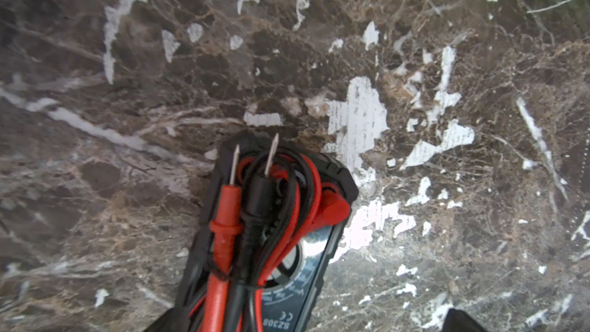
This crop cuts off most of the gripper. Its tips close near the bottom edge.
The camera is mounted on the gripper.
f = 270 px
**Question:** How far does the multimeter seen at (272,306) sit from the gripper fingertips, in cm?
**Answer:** That's about 4.1 cm.

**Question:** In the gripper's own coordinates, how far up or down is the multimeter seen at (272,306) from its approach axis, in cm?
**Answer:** The gripper should go 2.4 cm down.

